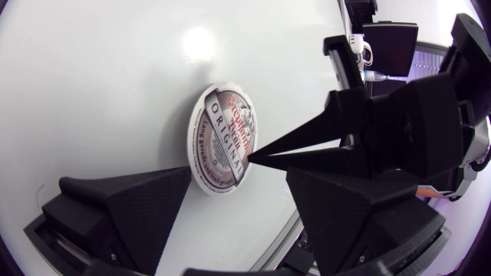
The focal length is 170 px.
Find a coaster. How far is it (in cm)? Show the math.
Position in the image: (222, 138)
Endpoints: (222, 83), (222, 193)
Apparent span = 193 − 83 = 110 px
Physical span ≈ 9.2 cm
Depth = focal length × physical span ÷ apparent span = 170 × 9.2 ÷ 110 = 14.2 cm
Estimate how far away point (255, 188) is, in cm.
20.9
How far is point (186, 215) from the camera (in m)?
0.136
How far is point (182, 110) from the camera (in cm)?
12.6
